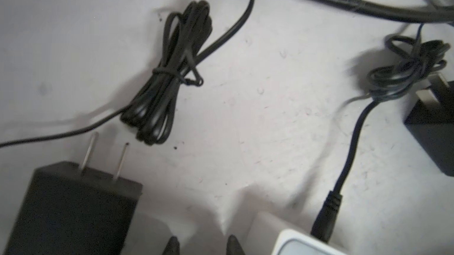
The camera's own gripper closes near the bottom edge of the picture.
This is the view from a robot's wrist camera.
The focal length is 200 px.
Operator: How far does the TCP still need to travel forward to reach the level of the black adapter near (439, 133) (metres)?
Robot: 0.040 metres
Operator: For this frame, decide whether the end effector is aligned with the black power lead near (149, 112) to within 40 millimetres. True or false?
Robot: False
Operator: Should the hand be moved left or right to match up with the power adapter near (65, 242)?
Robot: Left
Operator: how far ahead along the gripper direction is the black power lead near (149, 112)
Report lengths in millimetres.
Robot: 15 millimetres
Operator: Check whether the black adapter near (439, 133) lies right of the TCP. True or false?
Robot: True
